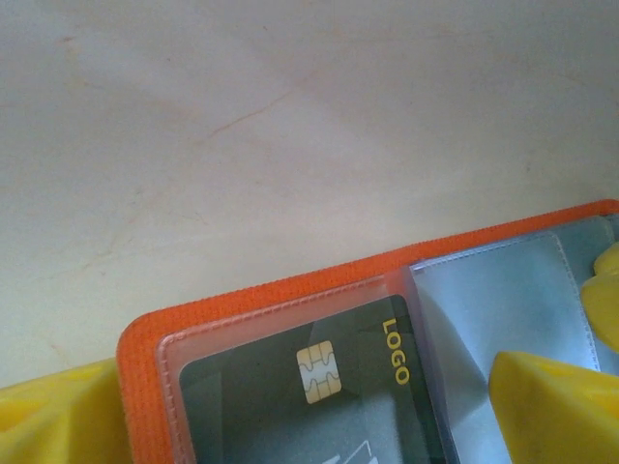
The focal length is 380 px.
How far from the camera would you say the dark credit card at (252,406) is? Reply in plain English.
The dark credit card at (252,406) sits about 8.0 cm away.
What's the z-distance of pixel (473,22) from the camera? Reply in plain English.
11.8 cm, roughly.
I need the actual distance from the dark credit card at (252,406) to pixel (473,22), not the on-screen one. Reply in plain English.
It comes to 12.7 cm.
Guess how far pixel (180,188) is from the lens. Reply in plain English.
Maybe 10.0 cm.
Give the 3D distance separating pixel (239,136) and pixel (316,251). Reply in plain English.
My estimate is 3.8 cm.
